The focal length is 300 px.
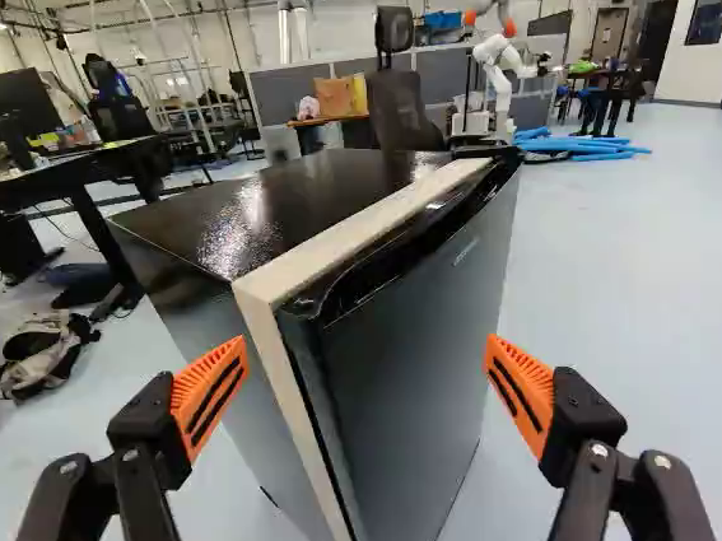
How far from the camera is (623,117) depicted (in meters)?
5.146

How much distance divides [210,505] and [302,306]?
93.9cm

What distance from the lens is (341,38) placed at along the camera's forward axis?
6.748 metres

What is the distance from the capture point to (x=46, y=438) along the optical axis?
106.2 centimetres

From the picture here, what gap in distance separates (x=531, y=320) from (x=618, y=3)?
934.7 cm

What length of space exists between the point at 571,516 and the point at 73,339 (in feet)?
6.492

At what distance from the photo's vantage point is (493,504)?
2.374ft

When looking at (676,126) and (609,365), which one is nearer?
(609,365)

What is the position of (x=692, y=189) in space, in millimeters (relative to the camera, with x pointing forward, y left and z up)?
(2278, -2600, 640)

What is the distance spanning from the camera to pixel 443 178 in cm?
39.8

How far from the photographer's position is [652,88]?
20.803 feet

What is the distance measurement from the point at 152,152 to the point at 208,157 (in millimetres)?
3473

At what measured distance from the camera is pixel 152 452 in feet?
0.347

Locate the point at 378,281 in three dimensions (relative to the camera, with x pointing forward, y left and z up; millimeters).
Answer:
(238, -14, -9)

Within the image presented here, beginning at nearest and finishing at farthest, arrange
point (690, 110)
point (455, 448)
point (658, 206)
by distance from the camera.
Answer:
point (455, 448)
point (658, 206)
point (690, 110)

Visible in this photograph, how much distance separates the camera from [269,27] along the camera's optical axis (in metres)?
6.206

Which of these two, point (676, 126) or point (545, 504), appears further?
point (676, 126)

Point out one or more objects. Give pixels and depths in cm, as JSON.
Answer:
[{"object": "brown box", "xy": [335, 96], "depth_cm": 272.1}, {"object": "pale strip", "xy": [361, 228], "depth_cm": 28.5}]
